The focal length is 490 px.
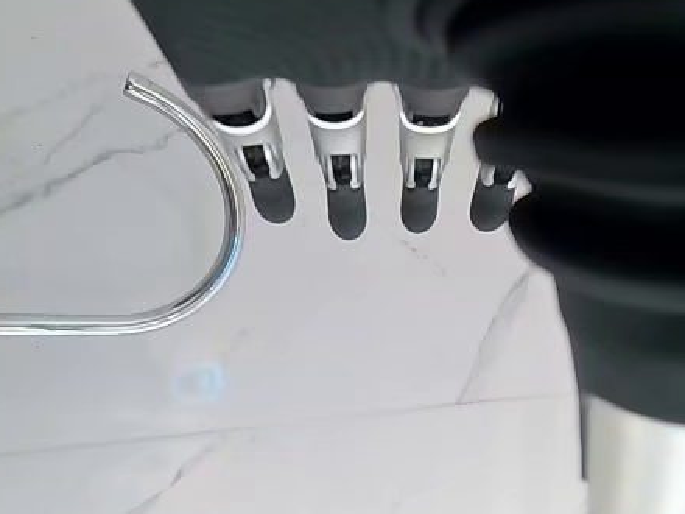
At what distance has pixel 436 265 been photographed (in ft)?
2.34

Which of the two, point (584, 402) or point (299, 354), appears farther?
point (299, 354)

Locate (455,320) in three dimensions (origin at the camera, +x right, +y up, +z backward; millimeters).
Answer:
(173, -96, -720)

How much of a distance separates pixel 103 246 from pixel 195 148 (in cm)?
15.1

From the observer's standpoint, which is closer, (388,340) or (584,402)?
(584,402)

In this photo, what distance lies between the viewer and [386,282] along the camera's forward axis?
2.226 feet

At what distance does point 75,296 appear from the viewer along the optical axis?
1.796ft

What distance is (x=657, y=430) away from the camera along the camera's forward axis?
0.06 metres

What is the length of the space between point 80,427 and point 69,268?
0.550 feet

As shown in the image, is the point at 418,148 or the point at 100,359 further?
the point at 100,359

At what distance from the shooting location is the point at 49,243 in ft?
1.79

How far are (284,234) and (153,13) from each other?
1.795 ft

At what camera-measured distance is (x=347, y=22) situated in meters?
0.07

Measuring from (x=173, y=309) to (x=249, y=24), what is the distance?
17.64 inches

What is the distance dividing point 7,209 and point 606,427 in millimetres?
597

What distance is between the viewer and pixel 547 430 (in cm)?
78.0

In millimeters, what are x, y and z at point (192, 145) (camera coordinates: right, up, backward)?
(-169, 124, -611)

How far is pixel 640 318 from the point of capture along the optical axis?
2.19 inches

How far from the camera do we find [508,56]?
6.1cm

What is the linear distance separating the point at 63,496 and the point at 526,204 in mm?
611

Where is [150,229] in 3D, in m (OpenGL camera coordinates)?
(-0.211, 0.027, -0.584)

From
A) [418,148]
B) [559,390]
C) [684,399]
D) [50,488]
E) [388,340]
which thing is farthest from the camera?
[559,390]

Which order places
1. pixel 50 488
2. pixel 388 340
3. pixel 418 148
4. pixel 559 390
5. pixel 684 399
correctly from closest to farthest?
pixel 684 399, pixel 418 148, pixel 50 488, pixel 388 340, pixel 559 390
